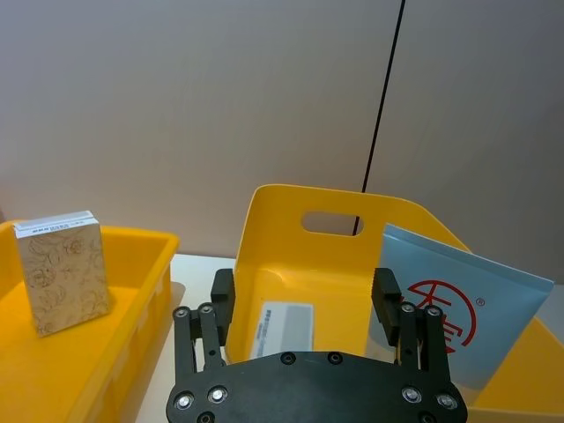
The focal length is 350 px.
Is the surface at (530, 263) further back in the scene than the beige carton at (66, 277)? yes
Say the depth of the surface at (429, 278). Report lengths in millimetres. 180 millimetres
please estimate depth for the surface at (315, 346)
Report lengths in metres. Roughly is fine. 0.36 metres
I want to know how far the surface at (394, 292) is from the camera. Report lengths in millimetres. 158 millimetres
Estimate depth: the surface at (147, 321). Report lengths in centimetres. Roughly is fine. 30 centimetres
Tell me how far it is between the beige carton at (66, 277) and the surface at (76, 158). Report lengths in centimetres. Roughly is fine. 18 centimetres
